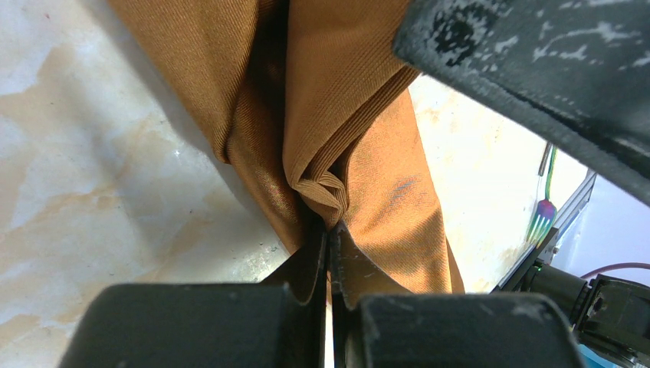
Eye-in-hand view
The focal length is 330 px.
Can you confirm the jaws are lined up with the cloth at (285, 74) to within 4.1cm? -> no
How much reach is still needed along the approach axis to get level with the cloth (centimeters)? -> 1.5cm
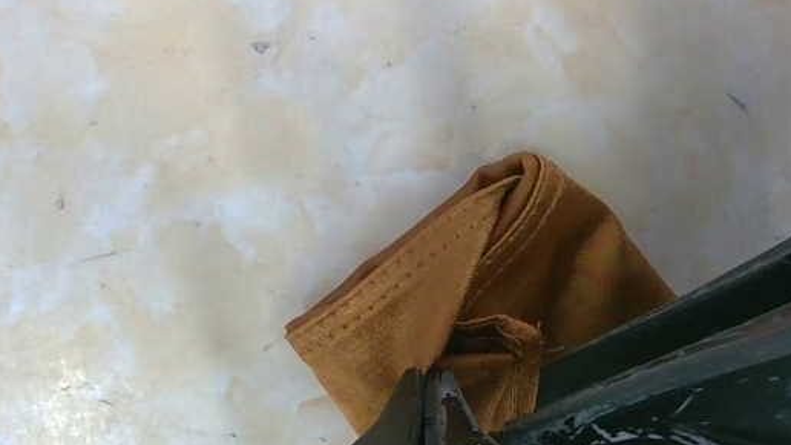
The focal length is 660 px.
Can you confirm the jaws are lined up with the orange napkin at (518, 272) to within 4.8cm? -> yes
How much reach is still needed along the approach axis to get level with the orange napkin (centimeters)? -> 3.3cm
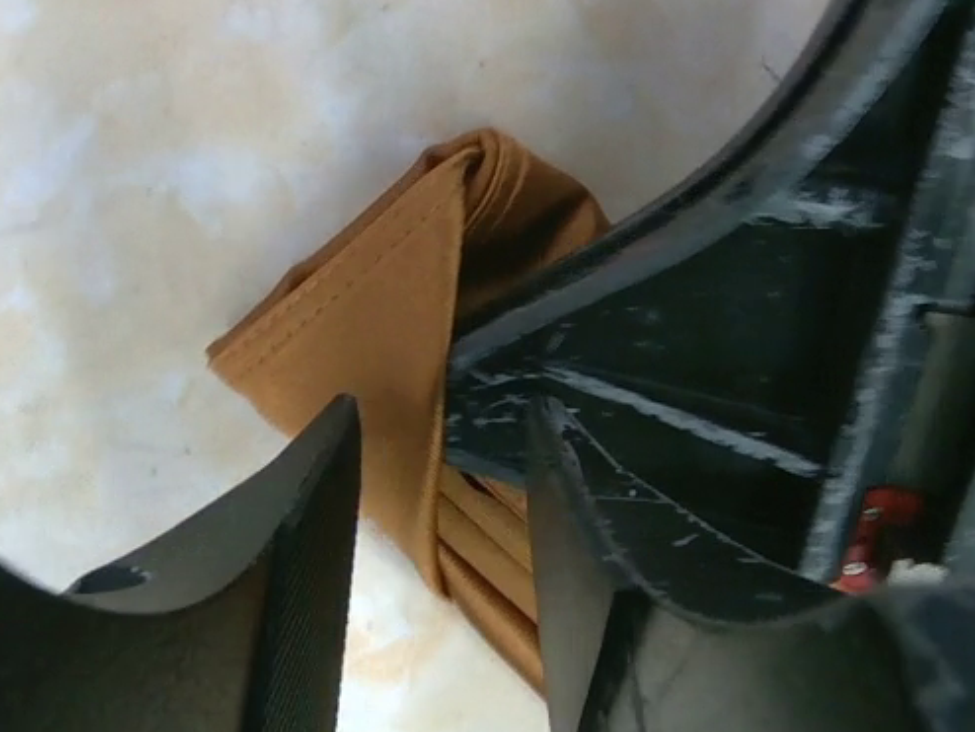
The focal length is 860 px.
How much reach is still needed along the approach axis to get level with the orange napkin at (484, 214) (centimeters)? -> 4.4cm
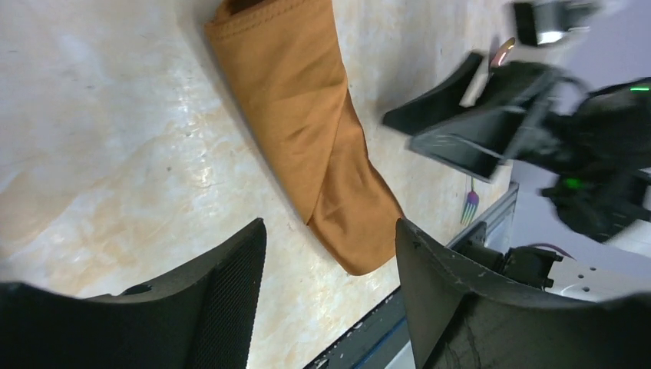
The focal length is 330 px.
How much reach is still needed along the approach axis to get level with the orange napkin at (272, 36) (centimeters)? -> 9.9cm
